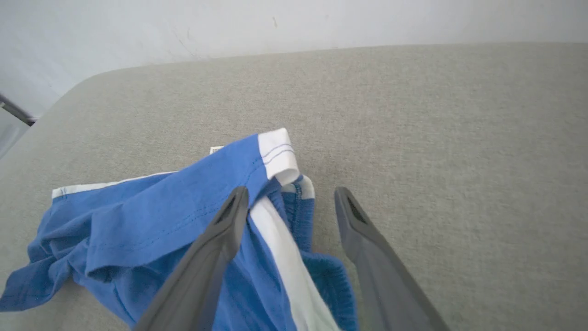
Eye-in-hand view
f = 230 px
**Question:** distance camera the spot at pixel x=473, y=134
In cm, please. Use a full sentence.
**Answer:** Relative to the camera, the spot at pixel x=473, y=134 sits at a depth of 19.3 centimeters.

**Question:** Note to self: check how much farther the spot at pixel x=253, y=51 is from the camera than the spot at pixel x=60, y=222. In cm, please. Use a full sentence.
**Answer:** The difference in camera distance, the spot at pixel x=253, y=51 minus the spot at pixel x=60, y=222, is 30.7 centimeters.

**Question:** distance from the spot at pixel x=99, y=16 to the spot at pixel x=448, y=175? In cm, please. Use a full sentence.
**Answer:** Measured point to point, the spot at pixel x=99, y=16 and the spot at pixel x=448, y=175 are 82.3 centimeters apart.

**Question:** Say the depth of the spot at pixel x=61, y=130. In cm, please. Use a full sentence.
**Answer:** The image puts the spot at pixel x=61, y=130 at a depth of 37.1 centimeters.

